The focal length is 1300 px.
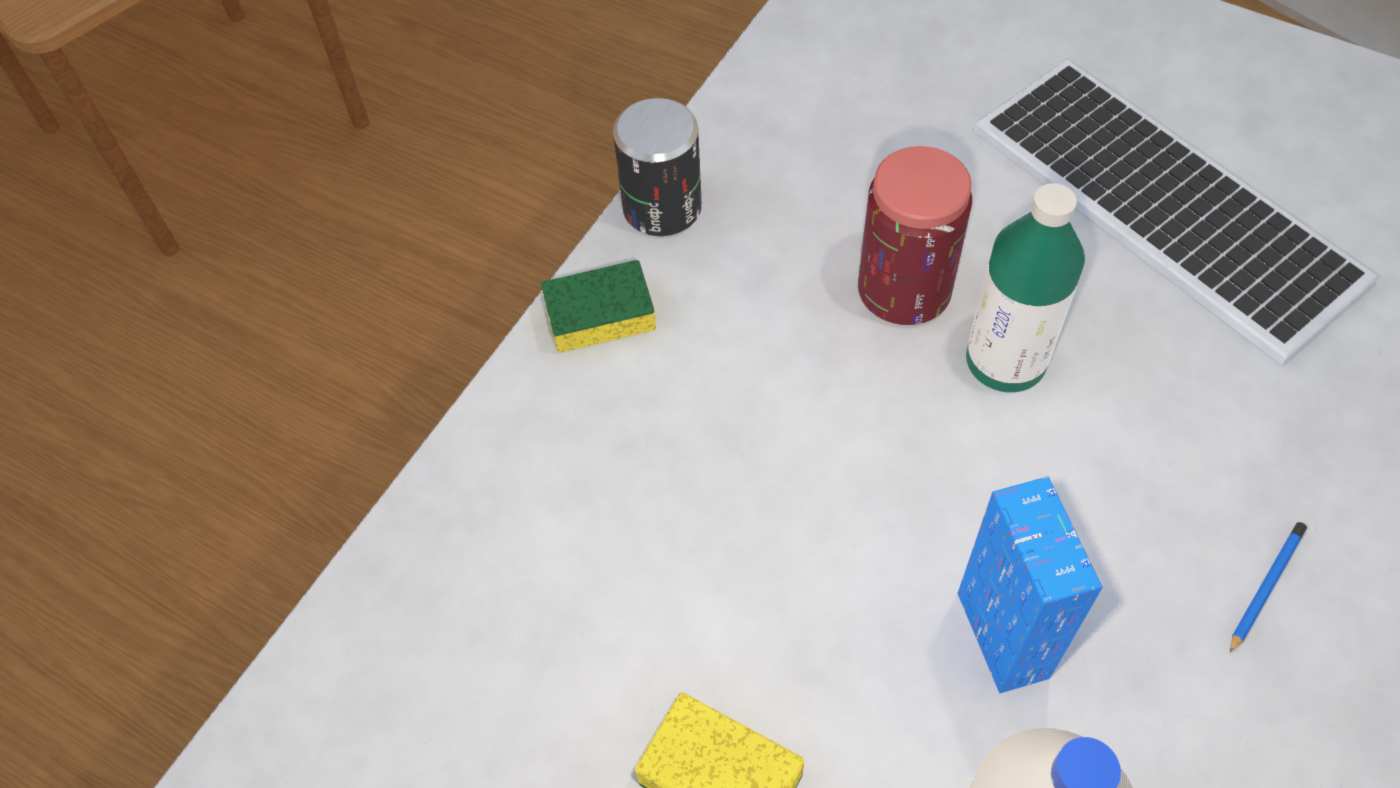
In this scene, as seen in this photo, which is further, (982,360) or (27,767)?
(27,767)

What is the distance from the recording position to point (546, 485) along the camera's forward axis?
106.3 centimetres

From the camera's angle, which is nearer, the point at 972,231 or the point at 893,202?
the point at 893,202

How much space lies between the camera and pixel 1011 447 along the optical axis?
3.503 ft

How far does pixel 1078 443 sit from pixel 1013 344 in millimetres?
106

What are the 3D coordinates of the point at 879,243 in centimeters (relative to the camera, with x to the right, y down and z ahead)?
(14.6, -12.3, 105.6)

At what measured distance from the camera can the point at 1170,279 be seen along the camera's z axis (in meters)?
1.149

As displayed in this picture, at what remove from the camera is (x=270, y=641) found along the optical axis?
998 mm

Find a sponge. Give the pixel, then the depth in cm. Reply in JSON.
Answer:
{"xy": [713, 753], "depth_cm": 90.5}

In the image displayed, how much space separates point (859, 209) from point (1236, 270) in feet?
1.102

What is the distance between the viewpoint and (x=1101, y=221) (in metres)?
1.177

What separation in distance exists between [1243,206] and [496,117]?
4.483ft

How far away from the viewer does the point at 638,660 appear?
0.981 m

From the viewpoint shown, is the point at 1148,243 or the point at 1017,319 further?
the point at 1148,243

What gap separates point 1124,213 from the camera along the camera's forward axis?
1.172 meters

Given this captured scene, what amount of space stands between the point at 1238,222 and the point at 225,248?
1545 mm

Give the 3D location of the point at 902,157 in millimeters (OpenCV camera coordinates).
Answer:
(163, -191, 1044)

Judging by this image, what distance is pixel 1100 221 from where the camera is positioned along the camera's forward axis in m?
1.179
